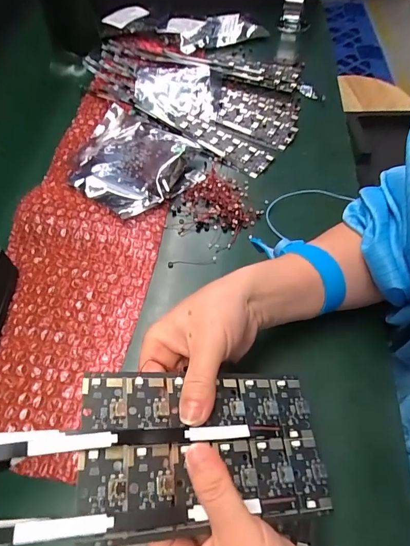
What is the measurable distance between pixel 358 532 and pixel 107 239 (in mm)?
310

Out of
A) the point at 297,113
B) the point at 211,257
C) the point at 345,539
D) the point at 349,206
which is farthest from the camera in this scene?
the point at 297,113

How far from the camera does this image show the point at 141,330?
296mm

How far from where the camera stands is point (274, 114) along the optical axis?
0.456 meters

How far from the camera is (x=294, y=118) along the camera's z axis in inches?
17.81

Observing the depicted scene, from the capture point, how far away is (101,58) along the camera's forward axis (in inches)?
20.81

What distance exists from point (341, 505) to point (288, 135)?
0.372 metres

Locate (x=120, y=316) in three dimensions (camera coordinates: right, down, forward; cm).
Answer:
(-7.0, 3.7, 30.1)

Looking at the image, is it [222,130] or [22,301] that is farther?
[222,130]

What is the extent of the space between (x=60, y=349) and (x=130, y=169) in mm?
202

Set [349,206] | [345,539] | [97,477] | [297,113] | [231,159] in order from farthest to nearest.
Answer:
1. [297,113]
2. [231,159]
3. [349,206]
4. [345,539]
5. [97,477]

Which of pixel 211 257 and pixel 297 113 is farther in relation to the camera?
pixel 297 113

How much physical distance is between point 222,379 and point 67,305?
0.161 metres

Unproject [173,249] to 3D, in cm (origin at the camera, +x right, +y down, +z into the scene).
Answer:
(-3.0, -2.2, 34.8)

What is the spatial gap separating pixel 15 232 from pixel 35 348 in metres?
0.124

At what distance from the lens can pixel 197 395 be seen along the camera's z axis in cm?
18.8

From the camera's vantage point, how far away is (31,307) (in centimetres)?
30.6

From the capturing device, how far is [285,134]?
1.420 feet

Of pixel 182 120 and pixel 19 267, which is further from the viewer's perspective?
pixel 182 120

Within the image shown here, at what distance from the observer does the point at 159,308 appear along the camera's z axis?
0.311 metres

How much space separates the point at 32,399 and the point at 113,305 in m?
0.093

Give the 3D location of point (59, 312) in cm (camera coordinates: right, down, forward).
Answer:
(-12.1, 3.3, 30.3)

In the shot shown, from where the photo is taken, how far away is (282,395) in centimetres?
22.3
